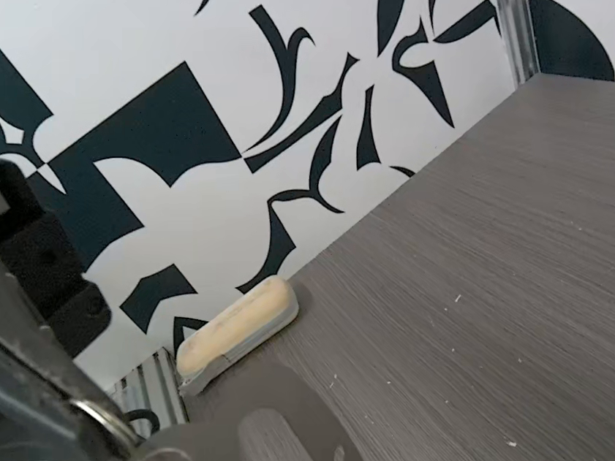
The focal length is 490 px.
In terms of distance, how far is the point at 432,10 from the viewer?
0.78 meters

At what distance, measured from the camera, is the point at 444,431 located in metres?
0.42

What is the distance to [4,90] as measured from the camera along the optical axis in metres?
0.60

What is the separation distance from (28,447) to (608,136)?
68.8cm

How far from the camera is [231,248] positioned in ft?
2.50

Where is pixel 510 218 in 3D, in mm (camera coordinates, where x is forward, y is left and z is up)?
(593, -246, 10)

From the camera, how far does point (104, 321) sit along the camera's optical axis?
197 millimetres

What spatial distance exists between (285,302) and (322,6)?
0.38m

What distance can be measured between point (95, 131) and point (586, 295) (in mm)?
589

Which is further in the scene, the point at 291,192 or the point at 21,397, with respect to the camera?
the point at 291,192

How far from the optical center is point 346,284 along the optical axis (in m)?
0.65

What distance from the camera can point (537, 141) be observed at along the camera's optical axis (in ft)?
2.25

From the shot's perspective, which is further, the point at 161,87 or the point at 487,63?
the point at 487,63

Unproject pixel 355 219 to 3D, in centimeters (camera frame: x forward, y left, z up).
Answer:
(83.4, -8.0, 1.1)

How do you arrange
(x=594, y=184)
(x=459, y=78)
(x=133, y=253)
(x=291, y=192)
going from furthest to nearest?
1. (x=459, y=78)
2. (x=291, y=192)
3. (x=133, y=253)
4. (x=594, y=184)

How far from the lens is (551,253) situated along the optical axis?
0.52 m

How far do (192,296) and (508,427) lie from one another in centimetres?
50.6

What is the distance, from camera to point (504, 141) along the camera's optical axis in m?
0.72

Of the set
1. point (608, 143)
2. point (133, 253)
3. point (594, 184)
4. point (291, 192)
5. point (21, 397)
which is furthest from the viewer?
point (291, 192)

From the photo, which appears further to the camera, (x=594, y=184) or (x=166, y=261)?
(x=166, y=261)

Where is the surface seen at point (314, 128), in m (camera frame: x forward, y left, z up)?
(0.760, -0.010, 0.136)

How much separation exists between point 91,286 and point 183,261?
55.5 centimetres

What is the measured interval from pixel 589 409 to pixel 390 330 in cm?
22.2
